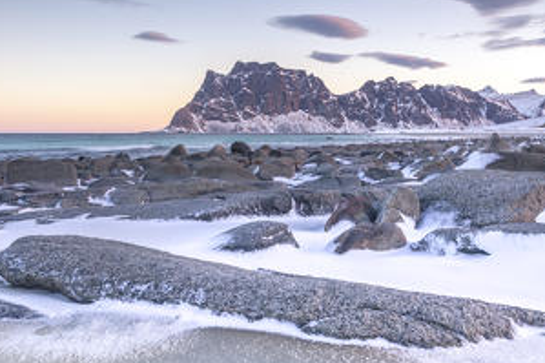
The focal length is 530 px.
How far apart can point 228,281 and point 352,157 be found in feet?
90.4

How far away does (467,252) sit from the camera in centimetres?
639

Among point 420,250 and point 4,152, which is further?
point 4,152

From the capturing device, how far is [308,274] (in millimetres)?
5637

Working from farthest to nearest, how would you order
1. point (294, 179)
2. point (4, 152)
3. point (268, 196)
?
point (4, 152) > point (294, 179) > point (268, 196)

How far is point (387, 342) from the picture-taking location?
12.0 feet

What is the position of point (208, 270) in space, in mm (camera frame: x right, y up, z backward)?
(-599, -843, -4842)

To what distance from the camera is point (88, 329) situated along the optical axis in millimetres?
4021

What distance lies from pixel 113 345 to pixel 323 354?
152cm

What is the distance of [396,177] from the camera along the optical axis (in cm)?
1766

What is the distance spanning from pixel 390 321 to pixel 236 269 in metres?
1.79

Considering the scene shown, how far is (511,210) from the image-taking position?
7.66m

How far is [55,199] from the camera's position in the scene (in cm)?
1329

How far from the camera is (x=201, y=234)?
7990 mm

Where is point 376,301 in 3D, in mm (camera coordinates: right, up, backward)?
(809, -947, -4053)

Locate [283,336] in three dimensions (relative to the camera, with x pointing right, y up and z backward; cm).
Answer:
(8, -116, -381)

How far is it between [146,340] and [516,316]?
2.81 m

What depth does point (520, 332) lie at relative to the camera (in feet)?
12.4

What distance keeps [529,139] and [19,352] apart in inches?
1811

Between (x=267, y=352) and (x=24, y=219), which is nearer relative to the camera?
(x=267, y=352)

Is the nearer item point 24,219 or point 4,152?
point 24,219

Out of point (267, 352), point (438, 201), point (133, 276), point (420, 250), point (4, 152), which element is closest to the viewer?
point (267, 352)

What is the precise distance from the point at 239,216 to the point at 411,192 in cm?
296
